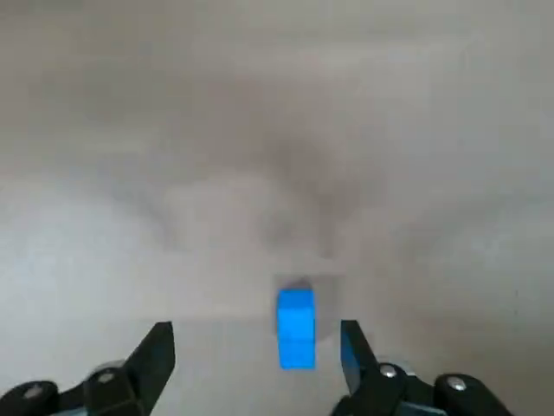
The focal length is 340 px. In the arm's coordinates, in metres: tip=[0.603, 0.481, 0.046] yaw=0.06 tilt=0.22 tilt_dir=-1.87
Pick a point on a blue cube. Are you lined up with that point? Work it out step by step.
Blue cube: pixel (297, 328)
Where the gripper would land: (268, 285)
Gap right in the image ≈ 0.017 m
Gap up in the image ≈ -0.010 m
Image right, in the arm's axes = (cos(yaw), sin(yaw)) = (cos(0.06), sin(0.06)) = (0.998, 0.060)
Image up, in the arm's axes = (-sin(yaw), cos(yaw)) = (-0.060, 0.998)
Move = gap right × image right + gap up × image up = 0.017 × (0.998, 0.060) + (-0.010) × (-0.060, 0.998) = (0.018, -0.009) m
Target = tip + move = (0.603, 0.481) + (0.018, -0.009) = (0.621, 0.472) m
Distance to move = √(0.018² + (-0.009)²) = 0.02012 m
Lined up (within 0.02 m)? 0.02012 ≥ 0.02, so no
